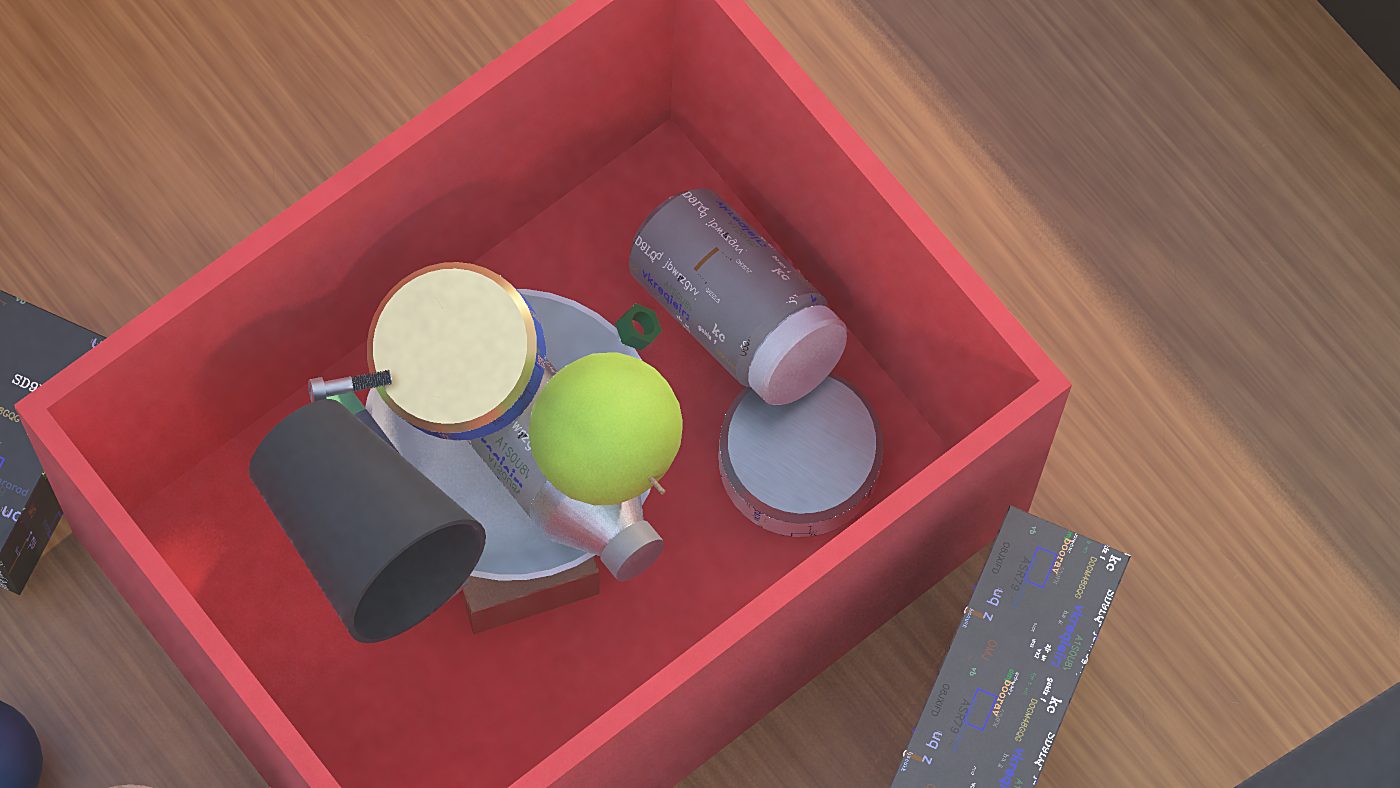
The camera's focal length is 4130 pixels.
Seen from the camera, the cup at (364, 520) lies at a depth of 1.93 m.
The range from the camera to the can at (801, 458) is 2.13 m.
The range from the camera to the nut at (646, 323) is 2.10 m.
